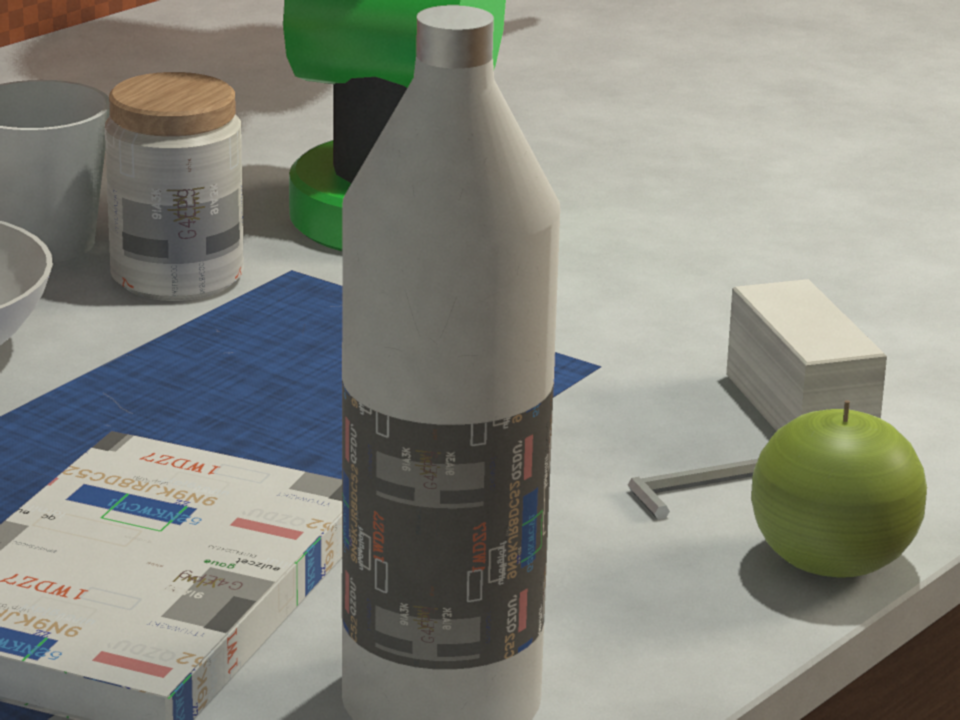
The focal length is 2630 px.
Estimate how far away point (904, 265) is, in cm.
160.8
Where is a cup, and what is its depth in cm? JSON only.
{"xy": [52, 161], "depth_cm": 154.4}
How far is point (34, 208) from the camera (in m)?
1.559
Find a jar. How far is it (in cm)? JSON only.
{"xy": [174, 186], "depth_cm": 149.8}
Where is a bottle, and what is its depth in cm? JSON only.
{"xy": [447, 396], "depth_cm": 104.8}
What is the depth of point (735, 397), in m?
1.436
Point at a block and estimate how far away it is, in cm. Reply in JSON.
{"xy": [800, 353], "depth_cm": 135.9}
